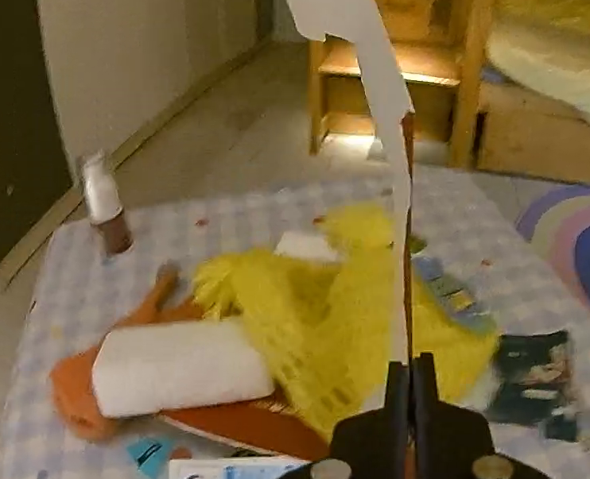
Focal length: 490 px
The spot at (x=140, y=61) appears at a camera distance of one hundred fifty-three centimetres.
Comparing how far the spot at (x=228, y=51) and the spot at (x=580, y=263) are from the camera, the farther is the spot at (x=228, y=51).
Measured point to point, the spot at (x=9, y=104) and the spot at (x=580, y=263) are one hundred forty-three centimetres apart.
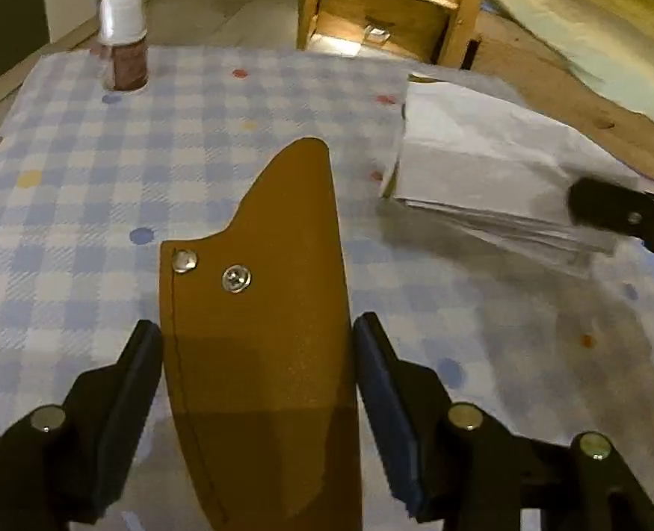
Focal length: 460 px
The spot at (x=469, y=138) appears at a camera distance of twenty centimetres.
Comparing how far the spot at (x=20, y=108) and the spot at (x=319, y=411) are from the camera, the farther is the spot at (x=20, y=108).
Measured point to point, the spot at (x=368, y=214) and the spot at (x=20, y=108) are twenty-five centimetres apart.
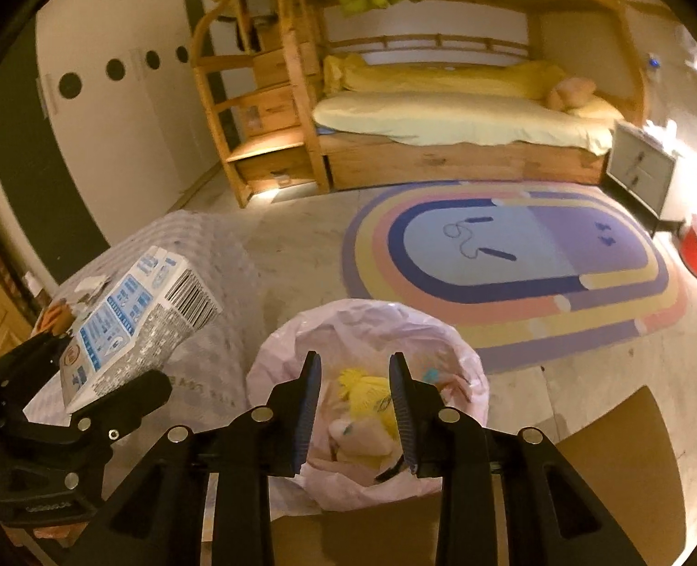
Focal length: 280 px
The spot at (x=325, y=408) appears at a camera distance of forty-two centimetres.
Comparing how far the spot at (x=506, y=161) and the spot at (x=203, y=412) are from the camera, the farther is the spot at (x=506, y=161).
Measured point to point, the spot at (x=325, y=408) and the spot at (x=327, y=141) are one hundred six centimetres apart.
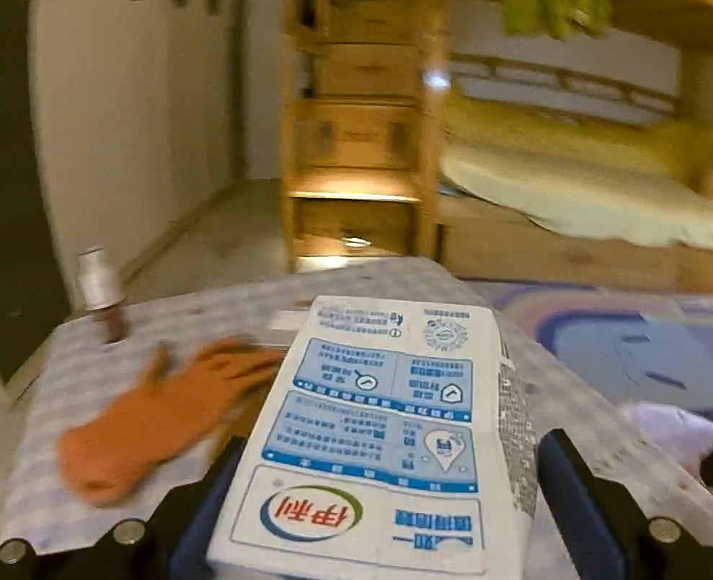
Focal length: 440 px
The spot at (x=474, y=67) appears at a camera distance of two hundred thirty-eight centimetres.
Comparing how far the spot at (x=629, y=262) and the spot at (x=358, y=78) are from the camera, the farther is the spot at (x=358, y=78).
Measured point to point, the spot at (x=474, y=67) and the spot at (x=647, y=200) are one hundred fifty-one centimetres apart.
